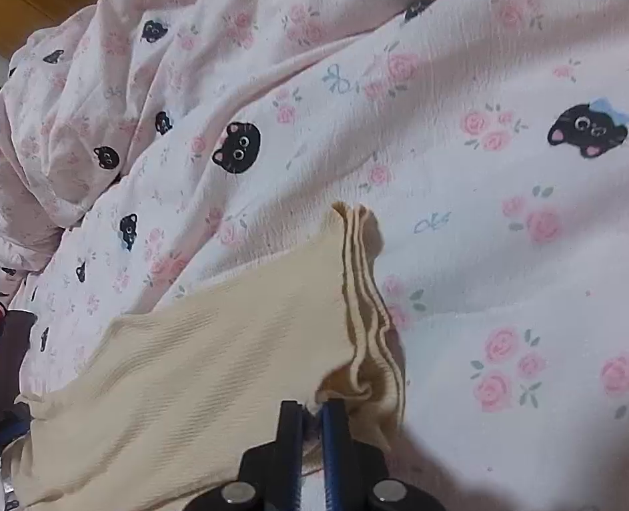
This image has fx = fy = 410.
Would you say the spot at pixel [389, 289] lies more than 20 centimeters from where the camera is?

no

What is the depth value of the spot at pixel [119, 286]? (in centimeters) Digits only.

34.0

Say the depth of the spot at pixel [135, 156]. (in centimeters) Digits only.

37.6

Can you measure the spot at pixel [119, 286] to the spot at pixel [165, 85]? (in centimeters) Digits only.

18.3

